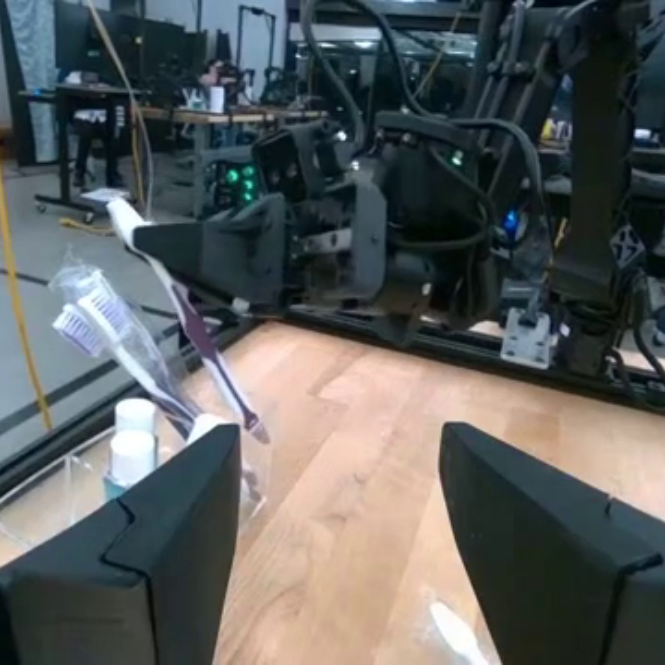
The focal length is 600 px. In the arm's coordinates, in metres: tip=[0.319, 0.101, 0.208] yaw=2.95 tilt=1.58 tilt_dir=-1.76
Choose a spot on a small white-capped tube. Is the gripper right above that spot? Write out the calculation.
Small white-capped tube: pixel (132, 438)
Going straight down, the gripper lands: below the picture
Gap right in the picture ≈ -0.081 m
Gap up in the picture ≈ 0.179 m
Picture right, in the arm's axes = (cos(yaw), sin(yaw)) = (cos(2.95), sin(2.95)) = (-0.982, 0.190)
Picture up, in the arm's axes = (-sin(yaw), cos(yaw)) = (-0.190, -0.982)
Move = gap right × picture right + gap up × picture up = -0.081 × (-0.982, 0.190) + 0.179 × (-0.190, -0.982) = (0.046, -0.191) m
New position = tip + move = (0.319, 0.101) + (0.046, -0.191) = (0.365, -0.090) m
Length of the move = √(0.046² + (-0.191)²) = 0.196 m
Lined up (within 0.02 m)? 0.196 ≥ 0.02, so no
